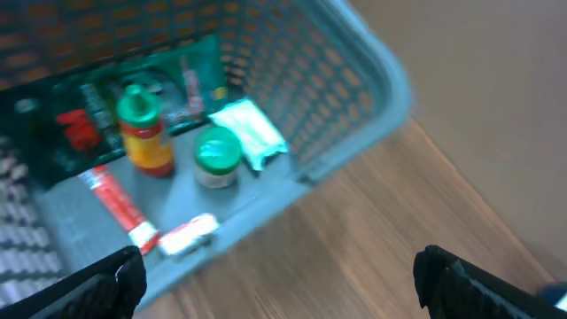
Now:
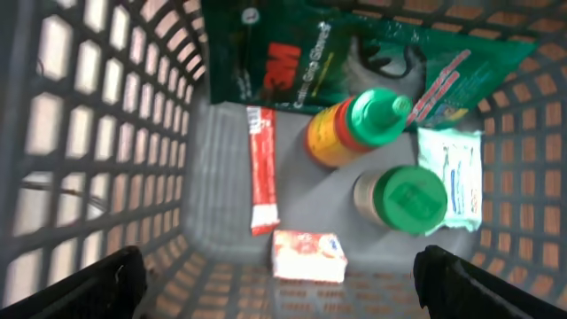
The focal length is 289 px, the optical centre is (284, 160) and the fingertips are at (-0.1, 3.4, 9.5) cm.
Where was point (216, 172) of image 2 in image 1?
[82, 236]
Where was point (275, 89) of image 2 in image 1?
[88, 148]
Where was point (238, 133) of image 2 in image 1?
[83, 196]
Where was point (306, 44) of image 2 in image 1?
[83, 103]
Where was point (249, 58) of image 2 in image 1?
[50, 137]
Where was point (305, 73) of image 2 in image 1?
[98, 123]
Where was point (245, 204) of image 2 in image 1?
[122, 237]
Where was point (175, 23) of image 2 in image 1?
out of view
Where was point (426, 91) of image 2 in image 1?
[186, 90]
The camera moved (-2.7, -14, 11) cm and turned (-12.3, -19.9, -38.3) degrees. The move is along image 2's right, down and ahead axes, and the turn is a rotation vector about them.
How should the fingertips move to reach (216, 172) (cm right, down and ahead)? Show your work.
In image 1: (82, 236)
Lens distortion: small
Corrected for the turn = (82, 236) rotated by (12.3, 19.9, 38.3) degrees = (215, 79)
Parallax in y = 79 − 172 = -93 px
Pixels from centre = 79 − 160 = -81 px
Depth = (focal length × move down − pixels from centre × move ahead) ÷ parallax = (289 × (-14) − (-81) × 11) ÷ (-93) = (-4046 − (-891)) ÷ (-93) = -3155 ÷ (-93) = 33.9 cm
Right of the camera = (x − centre x) × depth ÷ focal length = (216 − 284) × 33.9 ÷ 289 = -8.0 cm
Down from the camera = (y − centre y) × depth ÷ focal length = (172 − 160) × 33.9 ÷ 289 = 1.4 cm
From the fingertips = (right, down, depth) − fingertips = (-8.0, 1.4, 33.9) − (-0.1, 3.4, 9.5) = (-7.9, -2.0, 24.4) cm
Between the fingers? no
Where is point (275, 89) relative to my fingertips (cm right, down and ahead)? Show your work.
In image 1: (88, 148)
Lens distortion: small
Corrected for the turn = (88, 148) rotated by (12.3, 19.9, 38.3) degrees = (260, 13)
Parallax in y = 13 − 89 = -76 px
Pixels from centre = 13 − 160 = -147 px
Depth = (focal length × move down − pixels from centre × move ahead) ÷ parallax = (289 × (-14) − (-147) × 11) ÷ (-76) = (-4046 − (-1617)) ÷ (-76) = -2429 ÷ (-76) = 32.0 cm
Right of the camera = (x − centre x) × depth ÷ focal length = (275 − 284) × 32.0 ÷ 289 = -1.0 cm
Down from the camera = (y − centre y) × depth ÷ focal length = (89 − 160) × 32.0 ÷ 289 = -7.9 cm
From the fingertips = (right, down, depth) − fingertips = (-1.0, -7.9, 32.0) − (-0.1, 3.4, 9.5) = (-0.9, -11.3, 22.5) cm
Between the fingers? no
